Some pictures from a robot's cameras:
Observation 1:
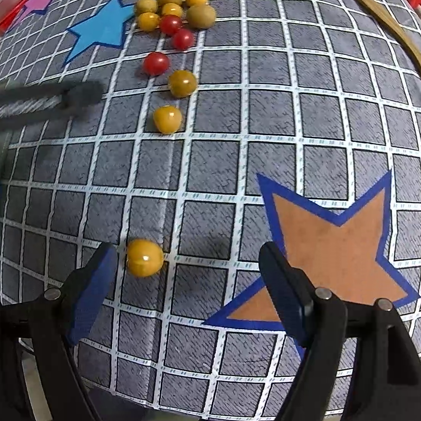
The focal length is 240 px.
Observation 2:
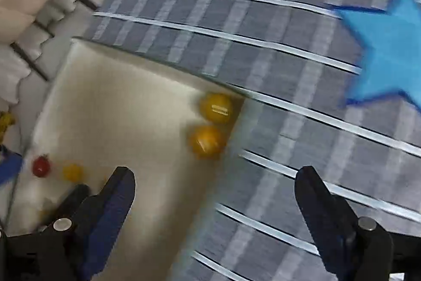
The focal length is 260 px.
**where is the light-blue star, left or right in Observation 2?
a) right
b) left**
a

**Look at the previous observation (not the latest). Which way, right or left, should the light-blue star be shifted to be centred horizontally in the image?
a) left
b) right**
b

